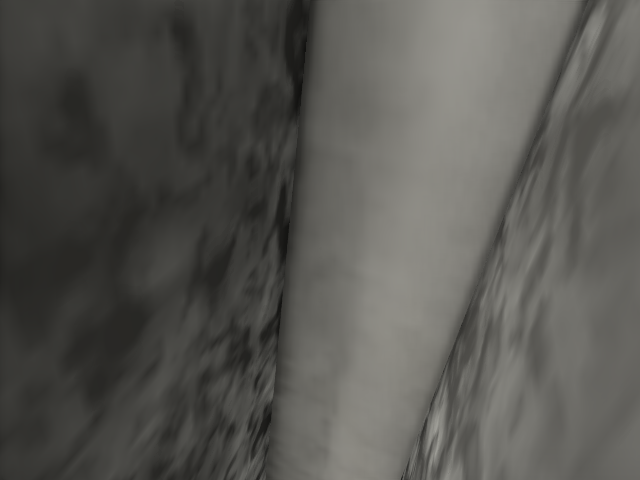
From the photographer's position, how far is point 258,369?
0.987ft

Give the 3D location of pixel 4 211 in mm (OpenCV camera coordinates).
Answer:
(-64, -6, 88)

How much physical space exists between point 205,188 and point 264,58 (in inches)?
2.46

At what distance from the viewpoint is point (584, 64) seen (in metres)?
0.156

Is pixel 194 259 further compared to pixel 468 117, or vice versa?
pixel 468 117

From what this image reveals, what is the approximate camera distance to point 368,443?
0.356 m

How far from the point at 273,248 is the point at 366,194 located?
64 millimetres

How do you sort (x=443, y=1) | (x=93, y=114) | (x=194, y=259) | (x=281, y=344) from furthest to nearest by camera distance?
(x=281, y=344) → (x=443, y=1) → (x=194, y=259) → (x=93, y=114)

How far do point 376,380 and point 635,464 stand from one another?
264 millimetres

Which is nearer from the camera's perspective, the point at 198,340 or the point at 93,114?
the point at 93,114

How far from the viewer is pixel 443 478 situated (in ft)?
0.642

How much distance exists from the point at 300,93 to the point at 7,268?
0.569 ft

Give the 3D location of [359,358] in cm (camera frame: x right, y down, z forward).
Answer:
(2.9, 8.6, 31.4)

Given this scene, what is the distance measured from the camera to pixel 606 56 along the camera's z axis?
0.133 metres

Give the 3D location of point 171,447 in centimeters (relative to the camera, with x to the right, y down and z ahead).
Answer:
(-6.8, 9.5, 19.7)

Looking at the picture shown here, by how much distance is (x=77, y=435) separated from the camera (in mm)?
130

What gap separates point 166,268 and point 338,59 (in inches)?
5.42

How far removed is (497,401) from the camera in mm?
145

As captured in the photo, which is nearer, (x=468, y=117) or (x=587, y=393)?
(x=587, y=393)

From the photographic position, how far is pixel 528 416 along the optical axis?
11.3 centimetres

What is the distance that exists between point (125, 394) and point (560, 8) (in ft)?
0.746

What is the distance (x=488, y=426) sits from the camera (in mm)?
147

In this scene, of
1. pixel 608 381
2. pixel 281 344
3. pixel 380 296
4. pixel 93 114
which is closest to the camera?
pixel 608 381
